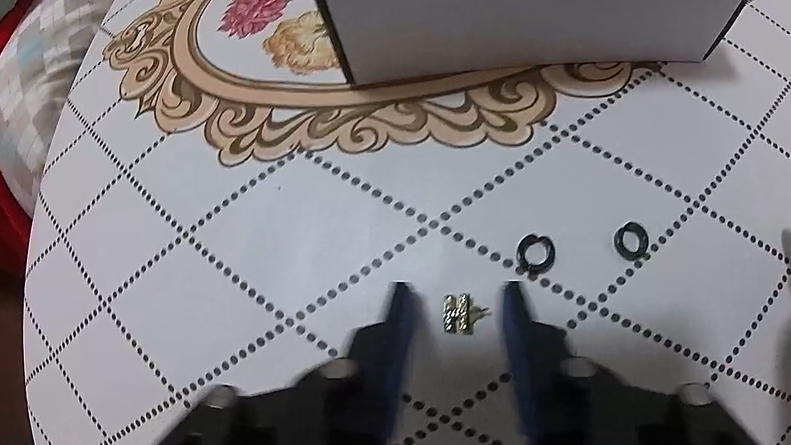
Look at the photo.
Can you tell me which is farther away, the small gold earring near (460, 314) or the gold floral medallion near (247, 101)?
gold floral medallion
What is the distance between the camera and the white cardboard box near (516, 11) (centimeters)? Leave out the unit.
13.3
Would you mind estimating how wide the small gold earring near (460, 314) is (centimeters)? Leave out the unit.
1.5
